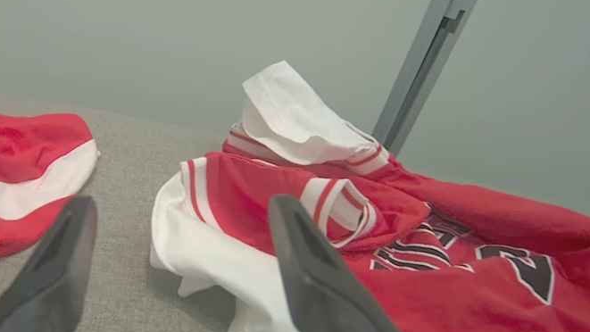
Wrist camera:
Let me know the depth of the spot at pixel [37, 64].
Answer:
598 mm.
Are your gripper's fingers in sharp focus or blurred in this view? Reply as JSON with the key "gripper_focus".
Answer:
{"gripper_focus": "blurred"}
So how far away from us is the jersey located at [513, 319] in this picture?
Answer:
273 mm.
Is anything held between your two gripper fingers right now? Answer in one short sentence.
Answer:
No, nothing is gripped between the two fingers.
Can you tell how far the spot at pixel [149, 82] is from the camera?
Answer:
647 mm.
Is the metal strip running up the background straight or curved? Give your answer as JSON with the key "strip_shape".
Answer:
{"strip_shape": "straight"}
